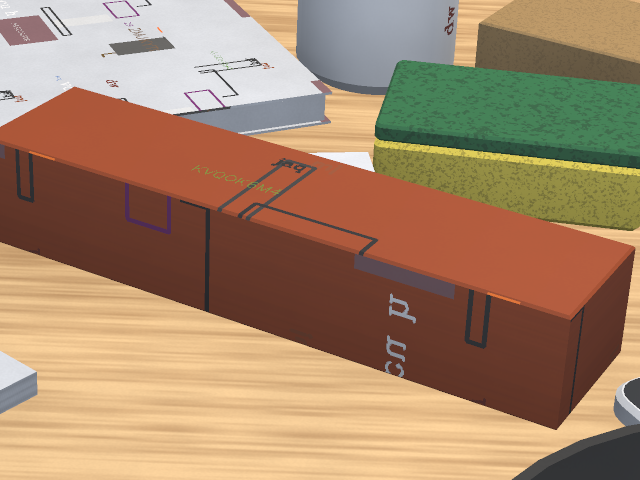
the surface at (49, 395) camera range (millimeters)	489
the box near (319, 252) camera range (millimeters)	500
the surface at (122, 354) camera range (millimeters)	510
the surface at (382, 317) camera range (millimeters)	498
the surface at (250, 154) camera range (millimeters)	546
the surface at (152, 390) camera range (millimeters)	494
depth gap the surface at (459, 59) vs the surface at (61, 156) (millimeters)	178
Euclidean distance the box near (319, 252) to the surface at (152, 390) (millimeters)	61
